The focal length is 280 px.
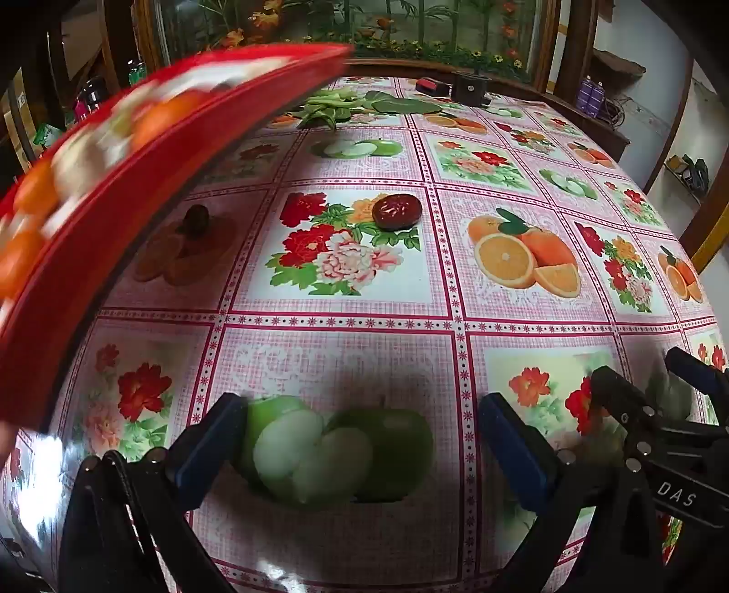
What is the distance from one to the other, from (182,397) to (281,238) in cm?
10.8

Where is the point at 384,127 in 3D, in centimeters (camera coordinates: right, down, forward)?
(2.6, -21.0, 26.3)

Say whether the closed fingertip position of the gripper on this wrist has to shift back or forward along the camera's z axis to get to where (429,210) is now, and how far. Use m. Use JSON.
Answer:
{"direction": "forward", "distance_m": 0.049}

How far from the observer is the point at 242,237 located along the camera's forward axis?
16.7 cm

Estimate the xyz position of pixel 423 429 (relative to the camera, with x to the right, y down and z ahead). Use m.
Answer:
(0.026, 0.047, 0.106)

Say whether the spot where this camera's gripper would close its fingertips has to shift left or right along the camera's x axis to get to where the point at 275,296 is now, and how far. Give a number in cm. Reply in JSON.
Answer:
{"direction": "left", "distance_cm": 4.4}

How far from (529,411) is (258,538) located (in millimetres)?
131

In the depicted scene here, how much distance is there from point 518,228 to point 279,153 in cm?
22.2

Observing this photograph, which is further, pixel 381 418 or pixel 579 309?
pixel 579 309

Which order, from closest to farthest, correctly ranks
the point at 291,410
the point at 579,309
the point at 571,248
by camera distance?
the point at 291,410
the point at 579,309
the point at 571,248

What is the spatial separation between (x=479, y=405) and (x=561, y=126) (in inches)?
21.69

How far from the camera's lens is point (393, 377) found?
118mm

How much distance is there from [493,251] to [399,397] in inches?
4.37

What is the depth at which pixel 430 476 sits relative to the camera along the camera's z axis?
0.314ft

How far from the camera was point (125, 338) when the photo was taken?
12.7cm

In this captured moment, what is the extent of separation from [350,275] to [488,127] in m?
0.33

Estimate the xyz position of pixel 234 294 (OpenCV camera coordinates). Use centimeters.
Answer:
(-6.9, -1.1, 14.2)

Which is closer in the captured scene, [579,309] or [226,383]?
[226,383]

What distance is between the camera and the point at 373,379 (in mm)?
118

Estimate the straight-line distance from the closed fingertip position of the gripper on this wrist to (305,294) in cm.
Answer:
5.4

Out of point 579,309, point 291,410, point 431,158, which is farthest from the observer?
point 431,158

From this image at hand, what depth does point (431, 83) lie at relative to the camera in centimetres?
35.6

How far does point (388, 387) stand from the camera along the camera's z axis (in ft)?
0.38

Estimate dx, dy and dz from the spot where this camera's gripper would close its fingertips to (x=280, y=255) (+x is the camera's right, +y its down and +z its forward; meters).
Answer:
(-0.046, -0.069, 0.026)

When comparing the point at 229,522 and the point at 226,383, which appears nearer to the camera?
the point at 229,522

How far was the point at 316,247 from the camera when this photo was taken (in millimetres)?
160

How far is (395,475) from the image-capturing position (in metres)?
0.10
